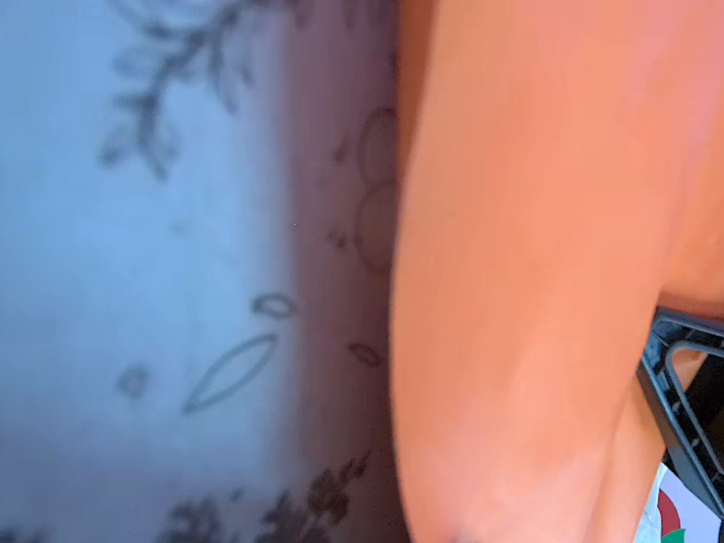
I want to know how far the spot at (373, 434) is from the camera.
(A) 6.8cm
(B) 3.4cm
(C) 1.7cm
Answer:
A
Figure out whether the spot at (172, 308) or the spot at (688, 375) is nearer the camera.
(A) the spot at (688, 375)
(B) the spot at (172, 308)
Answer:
B
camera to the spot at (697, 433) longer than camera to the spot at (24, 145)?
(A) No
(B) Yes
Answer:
B
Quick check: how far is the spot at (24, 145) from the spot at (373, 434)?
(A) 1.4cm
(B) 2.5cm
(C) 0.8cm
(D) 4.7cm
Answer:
D
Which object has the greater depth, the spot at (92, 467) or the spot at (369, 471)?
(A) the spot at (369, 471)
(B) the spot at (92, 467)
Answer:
A
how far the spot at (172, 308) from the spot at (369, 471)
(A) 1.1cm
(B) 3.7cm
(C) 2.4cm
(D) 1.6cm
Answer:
B
